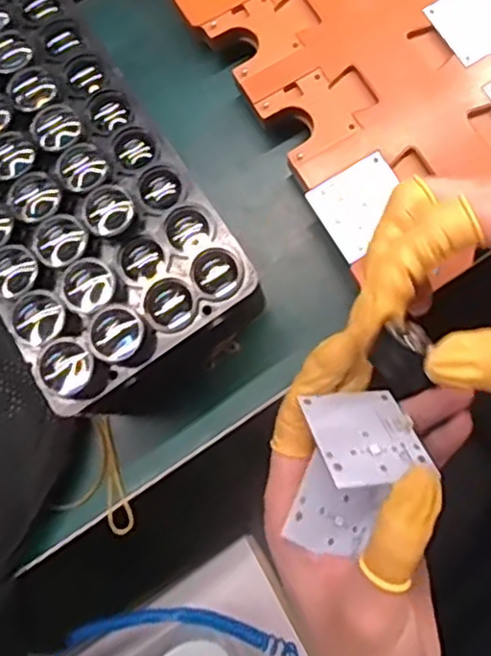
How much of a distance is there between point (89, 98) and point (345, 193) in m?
0.140

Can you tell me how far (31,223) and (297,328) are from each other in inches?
6.11

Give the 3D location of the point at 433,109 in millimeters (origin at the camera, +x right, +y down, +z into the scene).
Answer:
(106, -123, 360)

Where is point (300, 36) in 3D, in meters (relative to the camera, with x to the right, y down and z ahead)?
(0.032, -0.169, 0.368)

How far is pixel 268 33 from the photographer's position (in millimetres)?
370

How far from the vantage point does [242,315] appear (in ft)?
1.267

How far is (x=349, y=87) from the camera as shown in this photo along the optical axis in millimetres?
364

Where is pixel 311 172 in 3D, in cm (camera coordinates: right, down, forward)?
(3.6, -8.5, 35.9)

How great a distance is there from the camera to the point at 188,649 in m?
0.496

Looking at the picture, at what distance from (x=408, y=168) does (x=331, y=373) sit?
136mm

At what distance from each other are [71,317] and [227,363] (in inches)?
4.48

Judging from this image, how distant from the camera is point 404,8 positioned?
0.364 metres

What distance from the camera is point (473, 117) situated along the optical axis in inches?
14.04

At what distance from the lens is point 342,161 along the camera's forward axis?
35.8 centimetres

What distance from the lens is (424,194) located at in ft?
0.800

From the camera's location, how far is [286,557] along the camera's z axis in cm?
30.2
